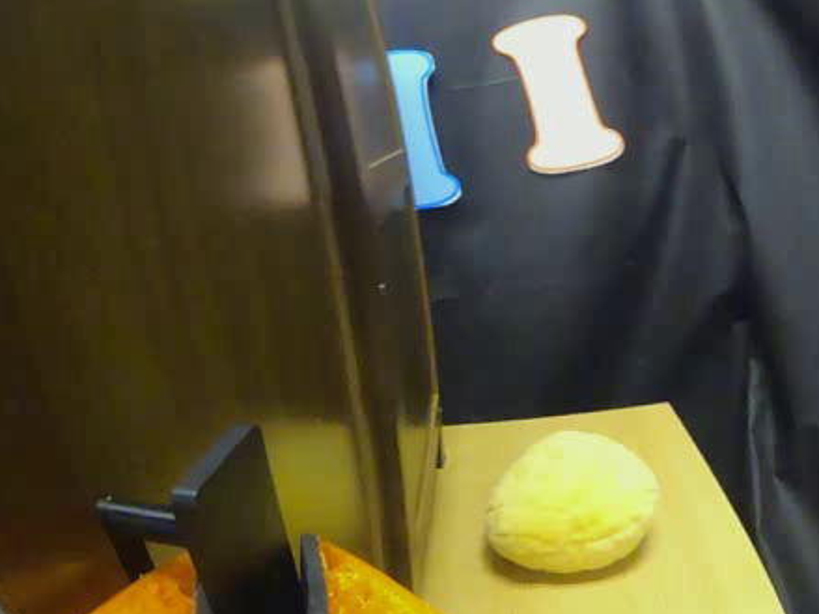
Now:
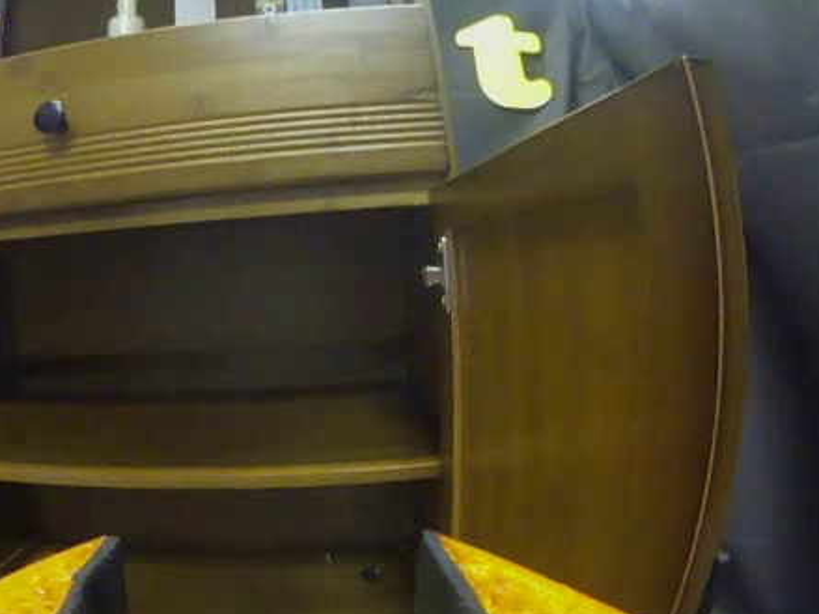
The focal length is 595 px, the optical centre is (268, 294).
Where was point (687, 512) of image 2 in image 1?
moved
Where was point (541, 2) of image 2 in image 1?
out of view
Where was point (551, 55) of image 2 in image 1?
out of view
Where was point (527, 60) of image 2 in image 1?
out of view
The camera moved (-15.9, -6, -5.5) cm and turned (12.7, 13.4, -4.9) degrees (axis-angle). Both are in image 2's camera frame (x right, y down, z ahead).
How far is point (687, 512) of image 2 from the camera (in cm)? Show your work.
Same point in image 1: it moved, so can't triangulate
Depth by eye ≈ 12.0 cm
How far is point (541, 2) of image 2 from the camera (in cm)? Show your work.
Same point in image 1: out of view, so can't triangulate
Depth by eye ≈ 105.5 cm
